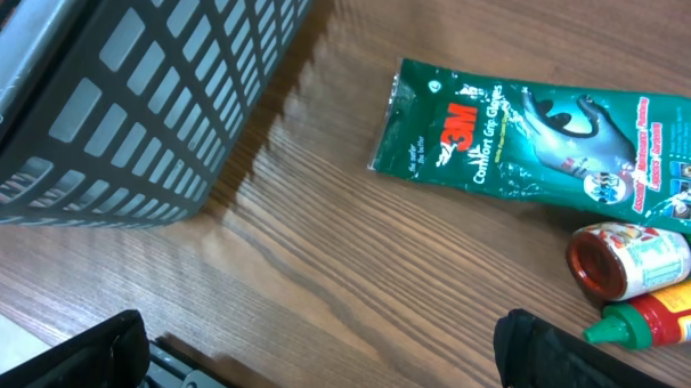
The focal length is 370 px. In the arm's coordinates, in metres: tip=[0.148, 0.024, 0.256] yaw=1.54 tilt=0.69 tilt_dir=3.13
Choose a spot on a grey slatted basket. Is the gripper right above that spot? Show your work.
Grey slatted basket: pixel (96, 146)
Spot straight below the gripper: (330, 299)
Error right in the picture ≈ -0.110 m
Error up in the picture ≈ 0.076 m
Picture right, in the arm's axes = (cos(yaw), sin(yaw)) = (cos(1.54), sin(1.54)) = (0.031, 1.000)
Picture up, in the arm's axes = (-sin(yaw), cos(yaw)) = (-1.000, 0.031)
Move = error right * picture right + error up * picture up = -0.110 * (0.031, 1.000) + 0.076 * (-1.000, 0.031) = (-0.079, -0.108) m
New position = tip + move = (0.148, 0.024) + (-0.079, -0.108) = (0.069, -0.084) m
Length of the move = sqrt((-0.079)^2 + (-0.108)^2) = 0.134 m
Lined up (within 0.02 m)? 0.134 >= 0.02, so no
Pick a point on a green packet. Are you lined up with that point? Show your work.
Green packet: pixel (583, 148)
Spot straight below the gripper: (330, 299)
Error right in the picture ≈ 0.235 m
Error up in the picture ≈ 0.138 m
Picture right, in the arm's axes = (cos(yaw), sin(yaw)) = (cos(1.54), sin(1.54)) = (0.031, 1.000)
Picture up, in the arm's axes = (-sin(yaw), cos(yaw)) = (-1.000, 0.031)
Move = error right * picture right + error up * picture up = 0.235 * (0.031, 1.000) + 0.138 * (-1.000, 0.031) = (-0.131, 0.239) m
New position = tip + move = (0.148, 0.024) + (-0.131, 0.239) = (0.017, 0.263) m
Length of the move = sqrt((-0.131)^2 + 0.239^2) = 0.273 m
Lined up (within 0.02 m)? 0.273 >= 0.02, so no
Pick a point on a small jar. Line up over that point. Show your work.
Small jar: pixel (628, 258)
Spot straight below the gripper: (330, 299)
Error right in the picture ≈ 0.243 m
Error up in the picture ≈ 0.035 m
Picture right, in the arm's axes = (cos(yaw), sin(yaw)) = (cos(1.54), sin(1.54)) = (0.031, 1.000)
Picture up, in the arm's axes = (-sin(yaw), cos(yaw)) = (-1.000, 0.031)
Move = error right * picture right + error up * picture up = 0.243 * (0.031, 1.000) + 0.035 * (-1.000, 0.031) = (-0.027, 0.244) m
New position = tip + move = (0.148, 0.024) + (-0.027, 0.244) = (0.121, 0.268) m
Length of the move = sqrt((-0.027)^2 + 0.244^2) = 0.245 m
Lined up before moving (within 0.02 m)? 0.245 >= 0.02, so no
